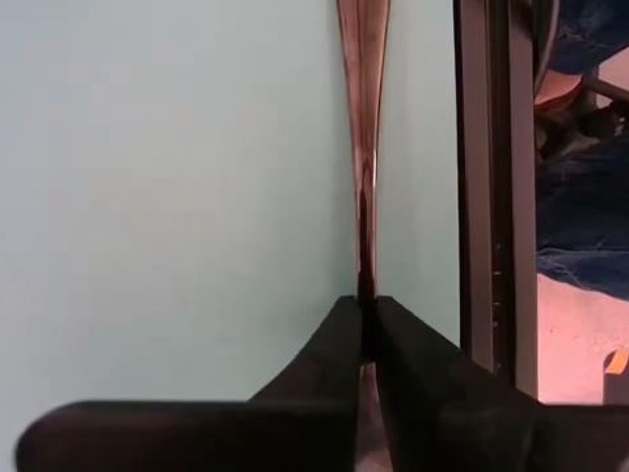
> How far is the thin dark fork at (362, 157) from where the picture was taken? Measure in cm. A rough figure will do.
About 11 cm.
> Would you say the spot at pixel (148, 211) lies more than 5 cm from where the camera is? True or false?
True.
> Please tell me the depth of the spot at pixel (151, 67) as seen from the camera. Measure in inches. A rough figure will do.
About 4 in.
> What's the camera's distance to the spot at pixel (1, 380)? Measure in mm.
About 109 mm.
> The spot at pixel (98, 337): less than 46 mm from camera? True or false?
False.
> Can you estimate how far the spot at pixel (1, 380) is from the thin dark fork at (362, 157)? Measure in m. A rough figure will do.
About 0.11 m.
